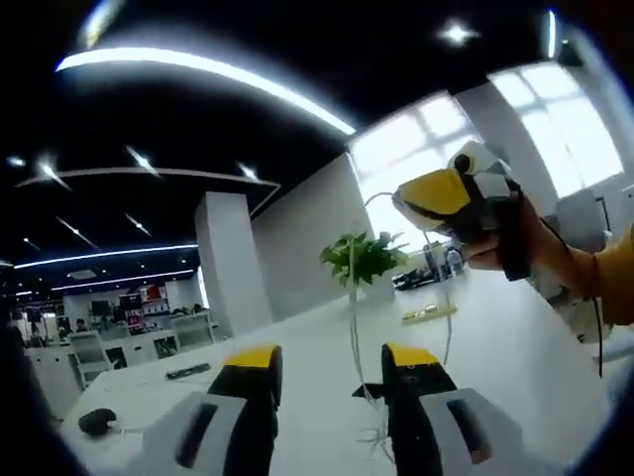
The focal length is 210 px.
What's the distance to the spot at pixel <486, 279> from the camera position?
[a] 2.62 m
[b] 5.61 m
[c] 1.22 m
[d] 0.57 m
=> d
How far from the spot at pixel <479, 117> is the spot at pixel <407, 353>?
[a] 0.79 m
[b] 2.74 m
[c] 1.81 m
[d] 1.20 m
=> b
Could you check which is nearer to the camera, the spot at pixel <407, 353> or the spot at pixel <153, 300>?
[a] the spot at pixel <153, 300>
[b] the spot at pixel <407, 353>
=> b
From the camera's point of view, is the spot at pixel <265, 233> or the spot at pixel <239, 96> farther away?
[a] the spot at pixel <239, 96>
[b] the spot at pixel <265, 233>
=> b
